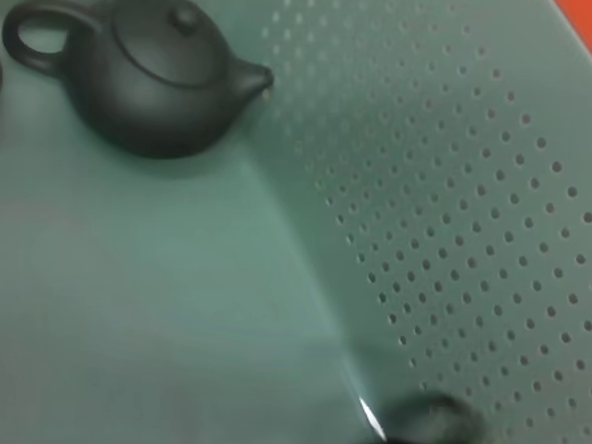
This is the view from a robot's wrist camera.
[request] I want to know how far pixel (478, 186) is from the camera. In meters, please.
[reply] 0.300 meters.
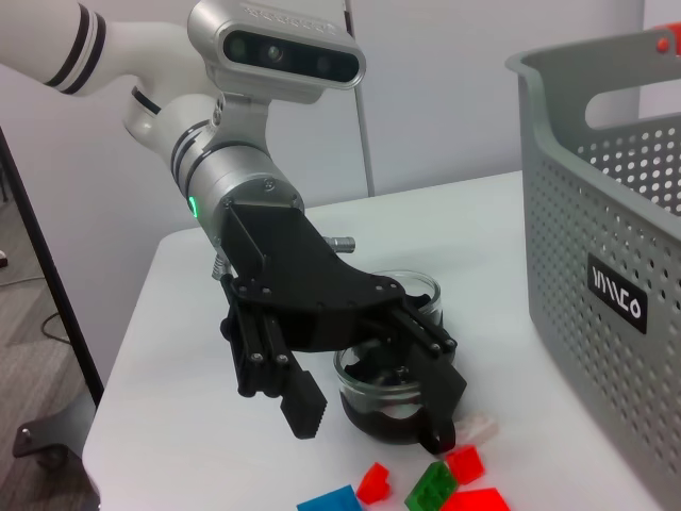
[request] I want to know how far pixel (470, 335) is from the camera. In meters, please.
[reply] 0.488 meters.
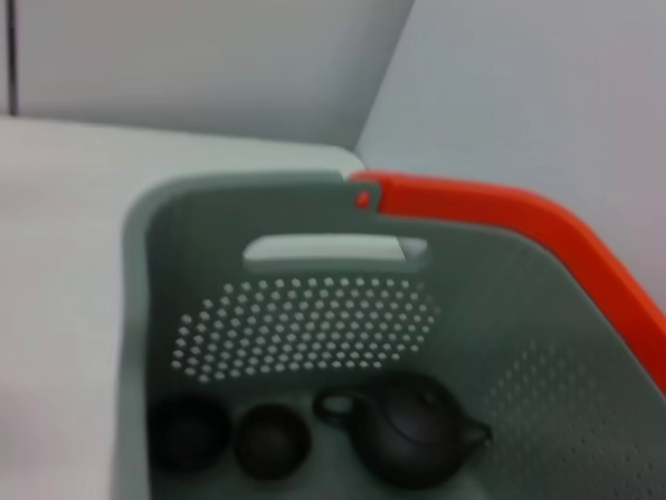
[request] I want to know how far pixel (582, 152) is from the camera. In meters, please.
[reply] 0.441 meters.
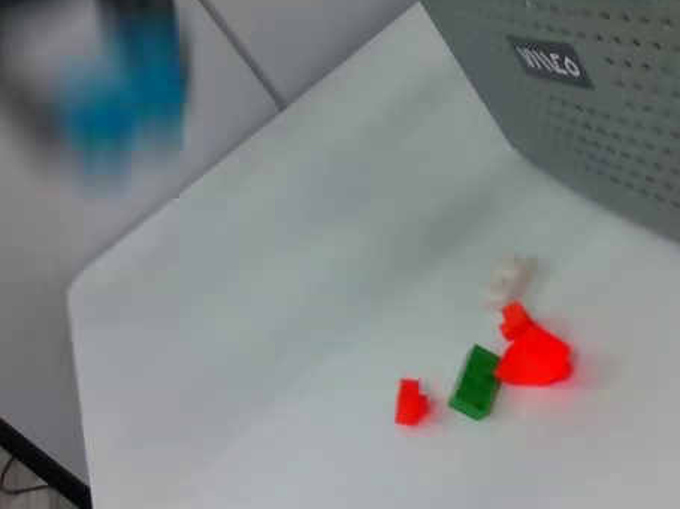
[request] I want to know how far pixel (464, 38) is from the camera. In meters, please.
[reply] 0.456 meters.
